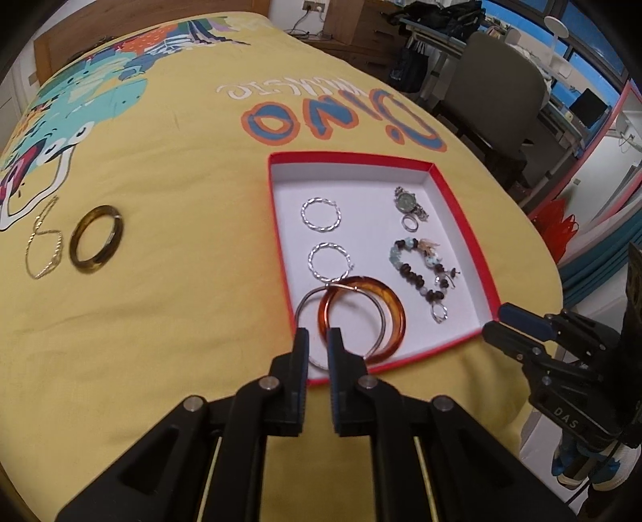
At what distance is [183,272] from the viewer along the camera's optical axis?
18.7 centimetres

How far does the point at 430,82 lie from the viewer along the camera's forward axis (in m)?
1.289

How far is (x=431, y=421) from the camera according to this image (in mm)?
61

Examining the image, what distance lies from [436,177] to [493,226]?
12.8cm

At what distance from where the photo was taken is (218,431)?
0.064 m

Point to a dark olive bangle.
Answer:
(96, 239)

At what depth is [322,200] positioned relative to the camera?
25.1cm

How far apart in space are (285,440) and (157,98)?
558mm

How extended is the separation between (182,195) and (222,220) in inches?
2.31

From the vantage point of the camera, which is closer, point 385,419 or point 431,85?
point 385,419

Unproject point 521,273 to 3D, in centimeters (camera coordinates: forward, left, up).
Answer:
(27.2, -30.0, -0.5)

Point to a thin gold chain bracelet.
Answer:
(42,245)

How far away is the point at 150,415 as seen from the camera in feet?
0.435

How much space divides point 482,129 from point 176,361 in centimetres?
115.8

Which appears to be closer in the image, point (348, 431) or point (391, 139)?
point (348, 431)

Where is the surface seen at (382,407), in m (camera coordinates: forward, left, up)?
(0.066, -0.020, -0.043)

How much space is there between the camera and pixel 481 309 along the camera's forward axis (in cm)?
22.4

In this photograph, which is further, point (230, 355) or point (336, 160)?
point (336, 160)

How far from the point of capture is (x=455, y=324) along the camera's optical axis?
0.220 metres
